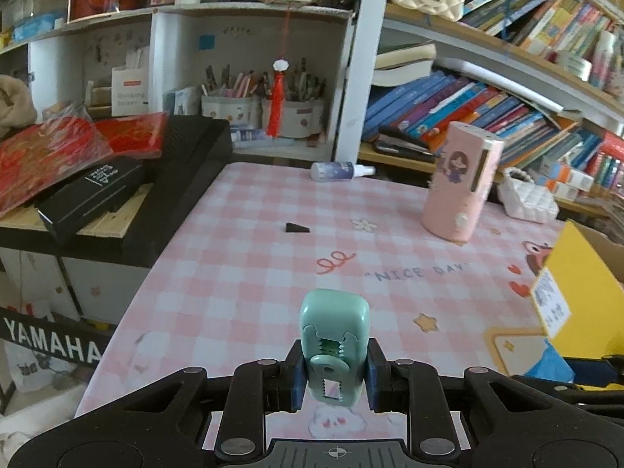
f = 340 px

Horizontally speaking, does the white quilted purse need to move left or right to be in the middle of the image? left
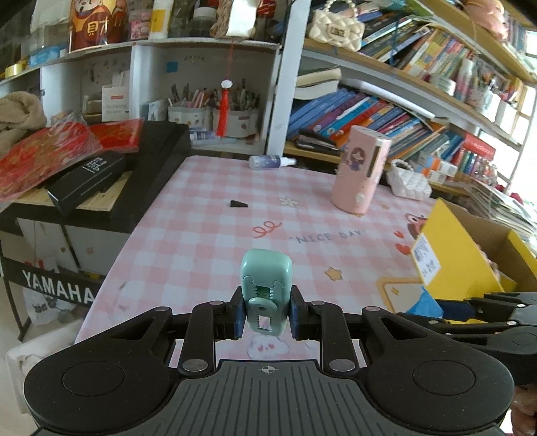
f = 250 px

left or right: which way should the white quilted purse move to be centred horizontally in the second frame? left
